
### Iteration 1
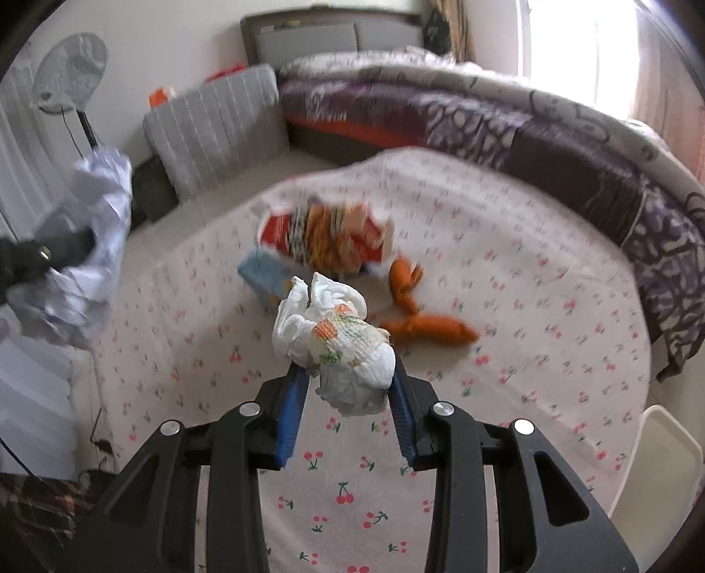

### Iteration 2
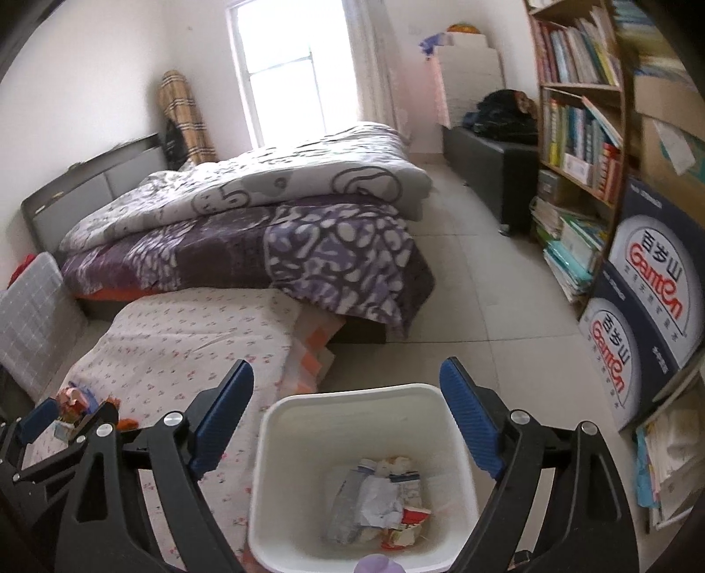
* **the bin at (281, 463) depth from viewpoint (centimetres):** 29.3
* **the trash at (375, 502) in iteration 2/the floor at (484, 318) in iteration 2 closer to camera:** trash
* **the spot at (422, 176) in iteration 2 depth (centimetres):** 55.6
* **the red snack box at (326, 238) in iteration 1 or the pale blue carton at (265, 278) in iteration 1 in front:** red snack box
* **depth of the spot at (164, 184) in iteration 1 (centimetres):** 100.4
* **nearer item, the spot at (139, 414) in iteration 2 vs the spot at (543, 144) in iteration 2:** spot at (139, 414) in iteration 2
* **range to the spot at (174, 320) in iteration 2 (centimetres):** 46.7
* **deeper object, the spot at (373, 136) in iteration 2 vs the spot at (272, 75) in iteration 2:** spot at (272, 75) in iteration 2
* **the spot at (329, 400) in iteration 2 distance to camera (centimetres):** 31.3
